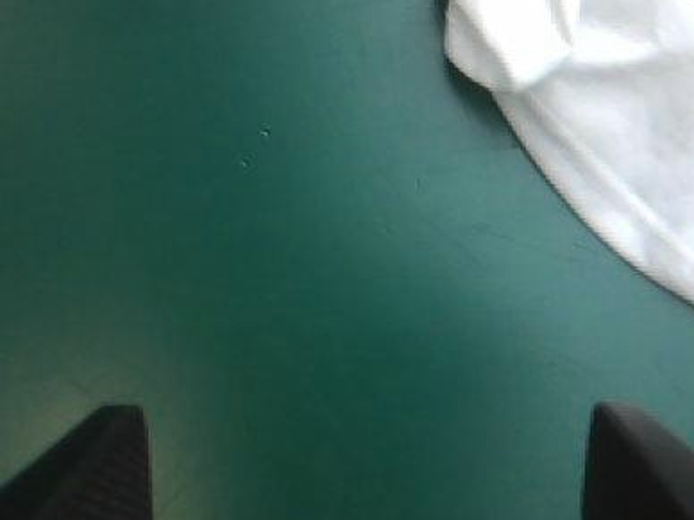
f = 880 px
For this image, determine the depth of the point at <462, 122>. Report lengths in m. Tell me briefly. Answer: Somewhere near 0.31 m.
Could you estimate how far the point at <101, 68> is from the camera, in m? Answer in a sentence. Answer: The depth is 0.33 m.
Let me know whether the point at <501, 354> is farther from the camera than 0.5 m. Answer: No.
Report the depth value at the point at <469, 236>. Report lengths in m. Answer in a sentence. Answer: Its depth is about 0.31 m.
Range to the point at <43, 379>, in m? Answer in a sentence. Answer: It's about 0.32 m away.
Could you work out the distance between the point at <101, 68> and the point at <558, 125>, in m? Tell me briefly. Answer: roughly 0.17 m
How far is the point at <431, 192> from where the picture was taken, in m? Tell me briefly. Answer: 0.31 m from the camera.
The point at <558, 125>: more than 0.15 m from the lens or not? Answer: Yes.
